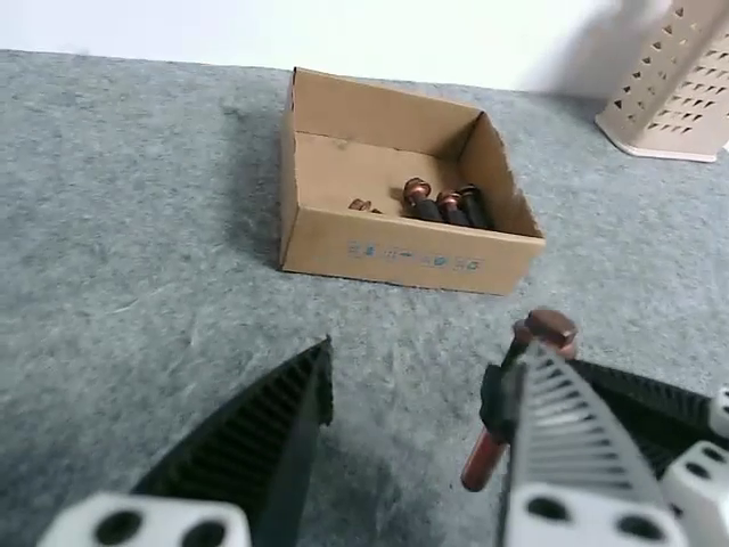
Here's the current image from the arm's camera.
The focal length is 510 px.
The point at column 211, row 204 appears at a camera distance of 0.327 meters.
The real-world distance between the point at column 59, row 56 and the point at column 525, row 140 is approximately 0.403 meters.
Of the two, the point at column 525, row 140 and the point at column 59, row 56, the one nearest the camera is the point at column 59, row 56.
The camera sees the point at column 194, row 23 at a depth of 0.410 meters.
